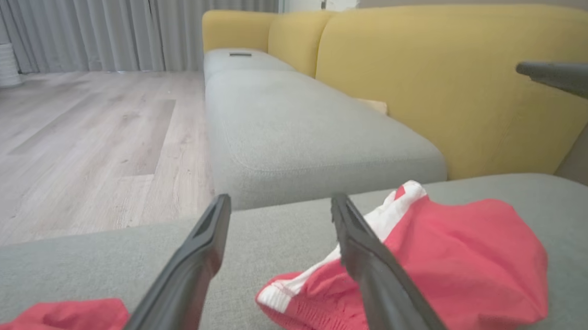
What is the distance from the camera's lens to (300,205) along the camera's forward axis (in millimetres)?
384

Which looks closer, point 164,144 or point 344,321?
point 344,321

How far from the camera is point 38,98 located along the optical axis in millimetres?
1876

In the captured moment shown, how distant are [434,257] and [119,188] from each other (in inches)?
42.40

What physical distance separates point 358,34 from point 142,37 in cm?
293.5

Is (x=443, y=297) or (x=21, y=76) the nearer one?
(x=443, y=297)

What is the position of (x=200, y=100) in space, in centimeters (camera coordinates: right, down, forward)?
(-77.3, -53.1, 209.2)

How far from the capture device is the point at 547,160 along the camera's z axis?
0.66 m

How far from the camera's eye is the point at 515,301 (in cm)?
18.6

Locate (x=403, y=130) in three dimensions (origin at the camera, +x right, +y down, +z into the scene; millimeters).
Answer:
(300, -94, 723)

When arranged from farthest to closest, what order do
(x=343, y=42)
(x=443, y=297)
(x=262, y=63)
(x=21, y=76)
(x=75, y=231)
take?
1. (x=21, y=76)
2. (x=262, y=63)
3. (x=343, y=42)
4. (x=75, y=231)
5. (x=443, y=297)

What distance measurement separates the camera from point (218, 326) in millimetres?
186

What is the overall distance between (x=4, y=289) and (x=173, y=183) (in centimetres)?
84.2

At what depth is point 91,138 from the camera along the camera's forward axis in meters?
1.32

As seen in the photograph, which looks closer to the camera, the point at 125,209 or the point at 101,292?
the point at 101,292

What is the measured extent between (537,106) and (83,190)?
1.40 meters

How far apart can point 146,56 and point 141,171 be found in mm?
2659

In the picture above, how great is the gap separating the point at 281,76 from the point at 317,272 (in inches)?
44.81

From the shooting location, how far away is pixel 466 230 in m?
0.27

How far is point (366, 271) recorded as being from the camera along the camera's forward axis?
7.2cm

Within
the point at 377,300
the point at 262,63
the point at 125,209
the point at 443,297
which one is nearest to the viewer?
the point at 377,300

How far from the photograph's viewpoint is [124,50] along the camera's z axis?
9.653 feet

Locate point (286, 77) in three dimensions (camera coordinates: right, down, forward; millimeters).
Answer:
(-33, -400, 1188)
